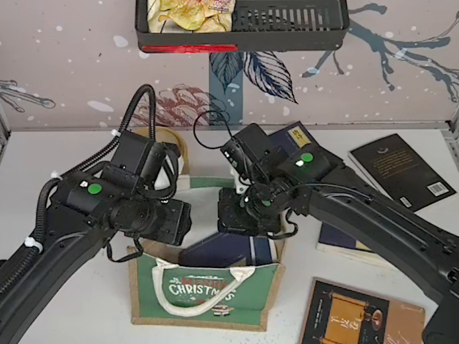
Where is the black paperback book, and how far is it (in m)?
(391, 156), 1.150 m
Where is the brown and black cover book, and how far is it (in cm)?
(358, 329), 87.9 cm
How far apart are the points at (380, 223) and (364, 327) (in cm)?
42.9
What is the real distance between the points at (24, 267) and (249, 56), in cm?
80.7
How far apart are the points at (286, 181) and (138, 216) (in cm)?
19.8
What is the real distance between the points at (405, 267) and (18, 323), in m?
0.461
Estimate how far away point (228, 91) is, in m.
1.210
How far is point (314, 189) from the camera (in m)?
0.572
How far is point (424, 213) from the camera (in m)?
1.058
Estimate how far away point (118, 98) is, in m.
1.226
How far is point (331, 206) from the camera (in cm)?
55.9
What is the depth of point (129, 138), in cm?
61.7
